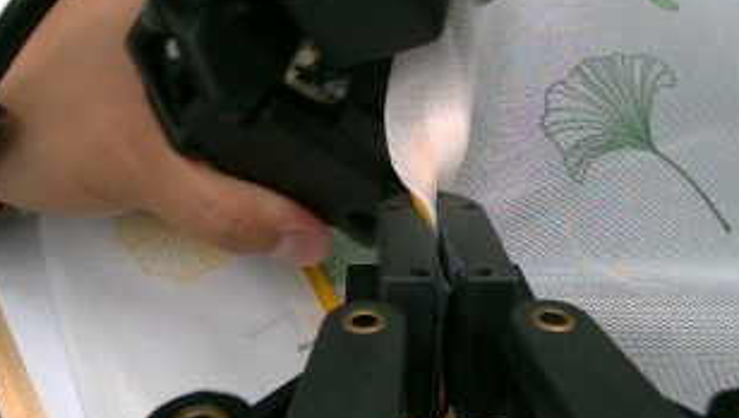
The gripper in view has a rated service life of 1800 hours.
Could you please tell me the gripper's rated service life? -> The gripper's rated service life is 1800 hours.
Let me know the depth of the cloth at (651, 210). -> 0.209 m
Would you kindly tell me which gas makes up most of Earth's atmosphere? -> Nitrogen makes up most of Earth's atmosphere.
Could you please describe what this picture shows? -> A black gripper pinches a piece of white fabric above a surface covered with leaf-patterned cloth, while a hand holds another black device beside it.
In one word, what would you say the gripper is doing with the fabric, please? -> Grasping
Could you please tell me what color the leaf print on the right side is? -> The leaf print on the right is green.
